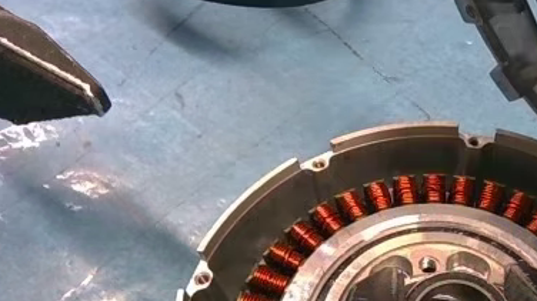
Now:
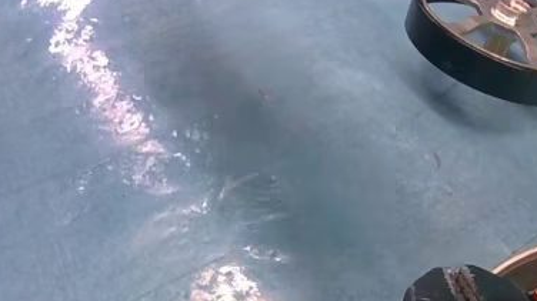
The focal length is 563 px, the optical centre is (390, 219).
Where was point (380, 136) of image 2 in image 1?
[104, 86]
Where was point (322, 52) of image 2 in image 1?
[19, 4]
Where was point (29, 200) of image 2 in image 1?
out of view
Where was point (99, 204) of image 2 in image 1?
out of view
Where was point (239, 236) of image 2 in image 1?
out of view
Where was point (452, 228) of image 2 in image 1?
[208, 174]
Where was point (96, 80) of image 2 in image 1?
out of view
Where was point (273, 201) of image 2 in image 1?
out of view
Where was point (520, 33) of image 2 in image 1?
out of view
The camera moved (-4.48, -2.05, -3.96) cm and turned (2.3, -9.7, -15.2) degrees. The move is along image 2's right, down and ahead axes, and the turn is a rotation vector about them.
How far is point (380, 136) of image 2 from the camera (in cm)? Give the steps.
Same point in image 1: (104, 86)
Lens distortion: small
Corrected for the turn = (104, 86) rotated by (-2.3, 9.7, 15.2) degrees = (254, 64)
Disparity in x = 254 - 380 = -126 px
Pixels from centre = 254 - 390 = -136 px
Depth = (focal length * move right - pixels from centre * move ahead) / disparity = (563 * (-4.48) - (-136) * (-3.96)) / (-126) = (-2522.24 - 538.56) / (-126) = -3060.8 / (-126) = 24.3 cm
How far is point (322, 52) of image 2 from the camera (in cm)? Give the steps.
Same point in image 1: (19, 4)
Lens distortion: too large to triangulate
Depth ≈ 26.9 cm
